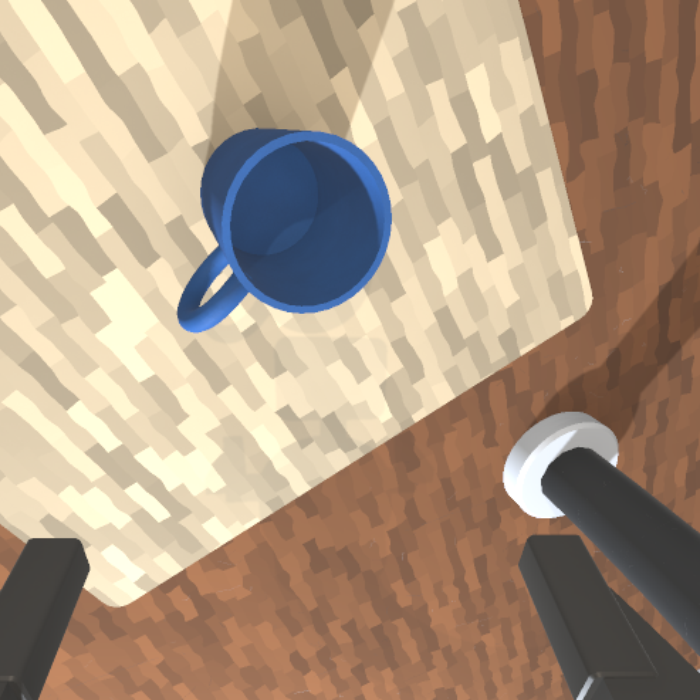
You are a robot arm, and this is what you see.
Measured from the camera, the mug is 28.8 centimetres away.
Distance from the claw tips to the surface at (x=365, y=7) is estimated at 26.6 centimetres.
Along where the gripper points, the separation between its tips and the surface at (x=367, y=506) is 21.7 centimetres.
